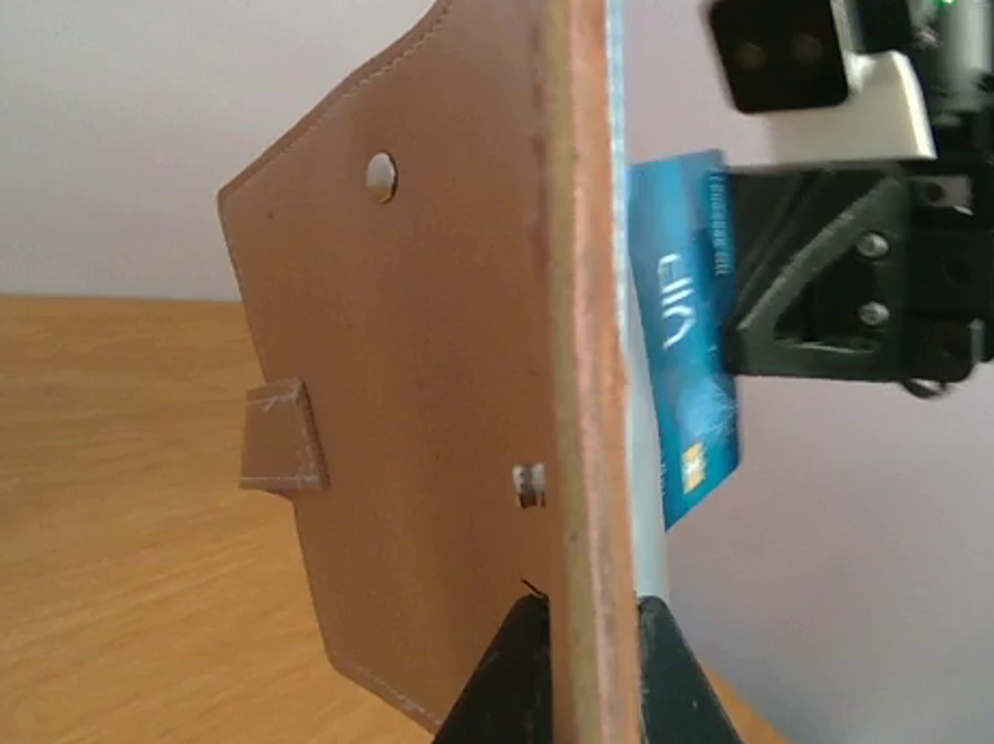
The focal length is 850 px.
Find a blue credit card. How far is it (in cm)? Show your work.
Location: (678, 194)
Edge pixels: (674, 158), (701, 499)
Apparent span = √((701 - 674)² + (499 - 158)²) = 342 px
Physical span ≈ 8.2 cm
Distance = focal length · physical span / apparent span = 850 · 8.2 / 342 = 20.4 cm
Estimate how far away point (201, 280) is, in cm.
81.6
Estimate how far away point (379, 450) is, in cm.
13.8
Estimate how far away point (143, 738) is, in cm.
42.8
